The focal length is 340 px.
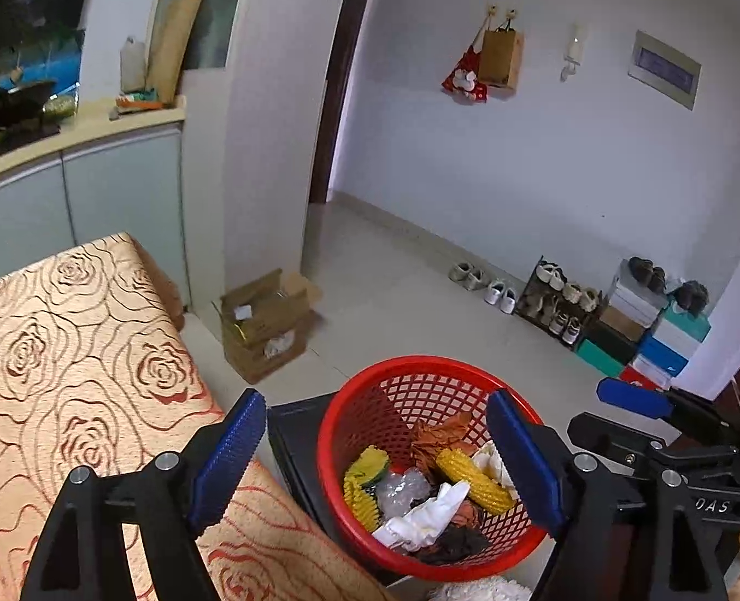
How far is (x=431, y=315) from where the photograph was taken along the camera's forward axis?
1.511 metres

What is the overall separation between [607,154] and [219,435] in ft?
6.035

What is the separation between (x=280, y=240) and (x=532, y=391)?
112.0cm

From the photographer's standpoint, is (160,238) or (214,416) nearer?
(214,416)

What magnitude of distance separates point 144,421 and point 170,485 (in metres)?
0.179

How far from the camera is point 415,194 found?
2029 mm

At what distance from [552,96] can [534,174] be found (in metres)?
0.448

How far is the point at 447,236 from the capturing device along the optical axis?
2010 millimetres

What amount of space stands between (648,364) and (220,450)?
6.177ft

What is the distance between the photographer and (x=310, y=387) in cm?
106.3

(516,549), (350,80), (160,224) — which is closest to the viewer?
(516,549)

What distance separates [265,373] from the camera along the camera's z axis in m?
1.042

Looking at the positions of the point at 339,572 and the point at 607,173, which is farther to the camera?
the point at 607,173

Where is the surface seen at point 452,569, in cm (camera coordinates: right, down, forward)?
(5.2, 16.8, 15.6)

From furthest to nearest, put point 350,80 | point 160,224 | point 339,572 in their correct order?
1. point 350,80
2. point 160,224
3. point 339,572

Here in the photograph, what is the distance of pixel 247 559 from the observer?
14.0cm

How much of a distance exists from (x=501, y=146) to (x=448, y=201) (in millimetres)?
479

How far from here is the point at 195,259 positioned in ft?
3.346

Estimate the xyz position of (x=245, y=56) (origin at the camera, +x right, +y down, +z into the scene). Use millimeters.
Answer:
(-290, -566, 590)

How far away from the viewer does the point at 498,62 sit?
4.199 feet

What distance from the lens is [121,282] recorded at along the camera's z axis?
0.977 ft

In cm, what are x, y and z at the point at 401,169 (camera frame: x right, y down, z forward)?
(20.0, -82.9, 200.9)

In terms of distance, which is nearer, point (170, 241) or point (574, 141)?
point (170, 241)
